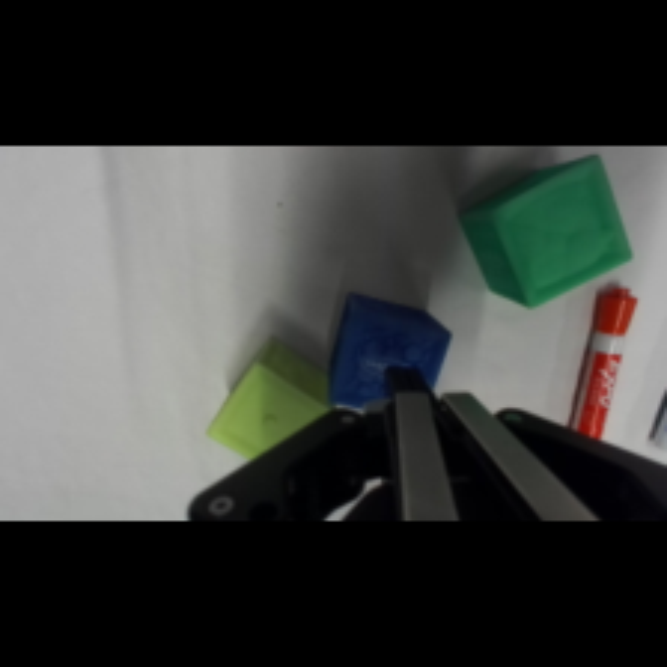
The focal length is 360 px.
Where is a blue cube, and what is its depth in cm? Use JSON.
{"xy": [373, 337], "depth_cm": 19.8}
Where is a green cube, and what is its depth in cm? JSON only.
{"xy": [281, 391], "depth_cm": 20.5}
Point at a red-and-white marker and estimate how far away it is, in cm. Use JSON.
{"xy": [614, 314], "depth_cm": 23.3}
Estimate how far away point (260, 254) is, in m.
0.234
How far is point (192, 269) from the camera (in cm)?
23.6
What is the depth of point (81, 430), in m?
0.267
